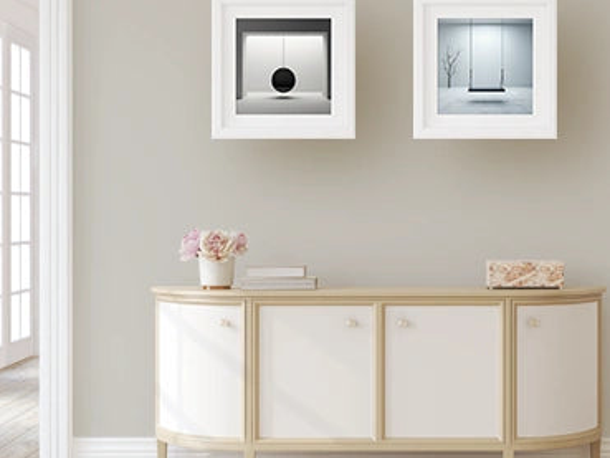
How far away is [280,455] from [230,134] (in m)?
1.23

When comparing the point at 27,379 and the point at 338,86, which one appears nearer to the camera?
the point at 338,86

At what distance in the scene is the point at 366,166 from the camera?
14.4 ft

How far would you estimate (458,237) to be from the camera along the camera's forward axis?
438cm

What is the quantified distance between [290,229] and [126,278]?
2.15 feet

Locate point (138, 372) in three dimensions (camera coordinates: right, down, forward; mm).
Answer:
(-635, 548, 4473)

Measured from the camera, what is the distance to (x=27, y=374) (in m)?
7.38

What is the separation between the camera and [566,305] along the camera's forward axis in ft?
13.3

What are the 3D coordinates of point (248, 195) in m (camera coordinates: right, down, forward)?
(-0.21, -0.13, 4.43)

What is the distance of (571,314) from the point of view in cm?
408

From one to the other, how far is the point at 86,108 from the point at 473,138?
4.88 feet

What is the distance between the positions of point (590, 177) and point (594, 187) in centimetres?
4

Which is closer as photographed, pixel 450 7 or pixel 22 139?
pixel 450 7

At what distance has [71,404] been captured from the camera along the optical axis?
4.47 meters

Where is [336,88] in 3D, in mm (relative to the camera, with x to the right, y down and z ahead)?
(116, -520, 4238)

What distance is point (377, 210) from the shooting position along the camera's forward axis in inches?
173

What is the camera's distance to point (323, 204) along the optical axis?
174 inches

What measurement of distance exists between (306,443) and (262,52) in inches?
56.2

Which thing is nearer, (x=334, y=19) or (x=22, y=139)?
(x=334, y=19)

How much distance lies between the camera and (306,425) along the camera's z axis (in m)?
4.07

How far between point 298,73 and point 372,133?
1.26ft
